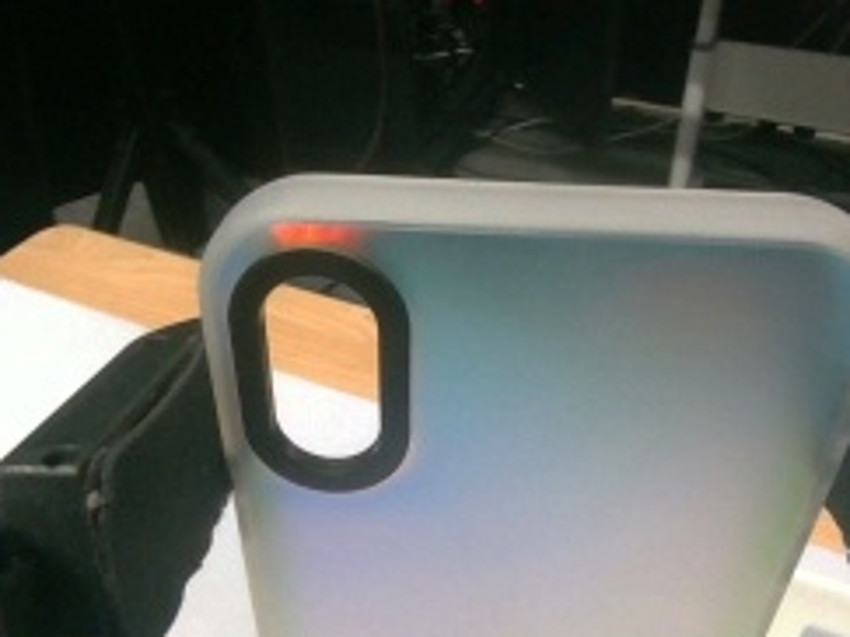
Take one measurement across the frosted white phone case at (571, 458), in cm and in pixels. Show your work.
Actual size ≈ 6.8 cm
Edges: (225, 458), (841, 458)
Size in the image = 841 − 225 = 616 px
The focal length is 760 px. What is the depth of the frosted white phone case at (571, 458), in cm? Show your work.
Distance from the camera = focal length × actual size ÷ size in the image = 760 × 6.8 ÷ 616 = 8.4 cm
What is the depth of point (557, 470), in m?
0.085
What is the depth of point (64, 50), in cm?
135.7
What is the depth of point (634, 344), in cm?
7.6
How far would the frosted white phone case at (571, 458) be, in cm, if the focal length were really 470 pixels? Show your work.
Distance from the camera = focal length × actual size ÷ size in the image = 470 × 6.8 ÷ 616 = 5.2 cm
